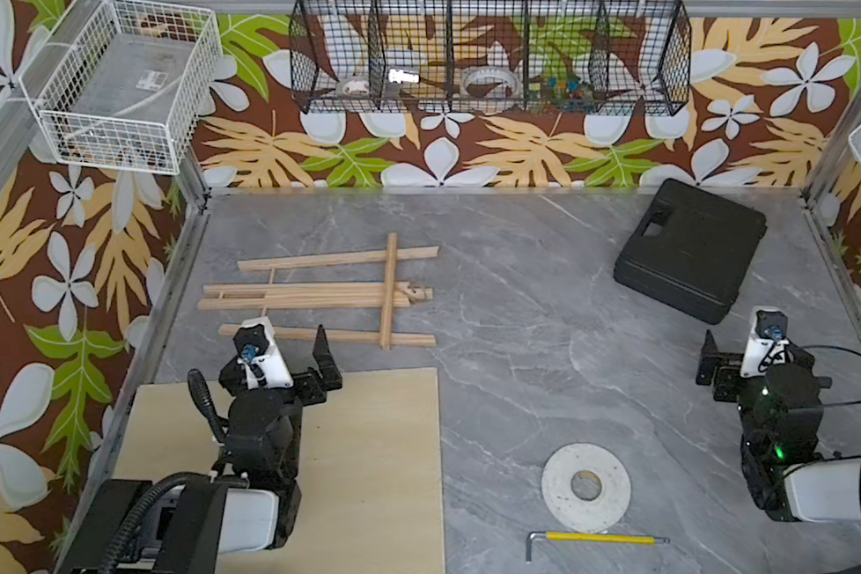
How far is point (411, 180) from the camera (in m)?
1.259
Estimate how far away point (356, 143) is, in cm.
118.9
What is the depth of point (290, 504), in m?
0.695
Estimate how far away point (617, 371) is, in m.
0.995
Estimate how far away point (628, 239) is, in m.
1.097
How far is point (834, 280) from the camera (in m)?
1.135
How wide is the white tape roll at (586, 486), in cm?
11.3
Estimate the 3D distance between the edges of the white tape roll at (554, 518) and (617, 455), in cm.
12.3
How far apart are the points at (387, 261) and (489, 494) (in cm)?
41.4
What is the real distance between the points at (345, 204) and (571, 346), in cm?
50.3
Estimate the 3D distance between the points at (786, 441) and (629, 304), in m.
0.391
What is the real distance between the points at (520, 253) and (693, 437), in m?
0.416
